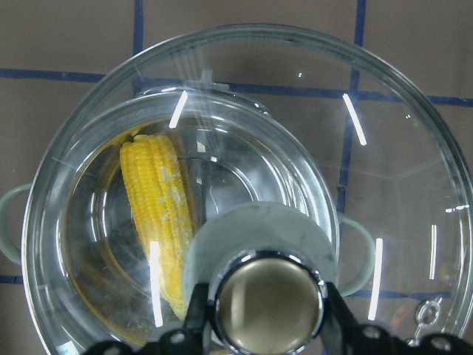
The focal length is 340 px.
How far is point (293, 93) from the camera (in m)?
0.384
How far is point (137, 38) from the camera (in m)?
0.369
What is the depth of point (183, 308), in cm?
29.9
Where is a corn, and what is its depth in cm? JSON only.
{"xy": [148, 159], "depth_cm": 29.3}
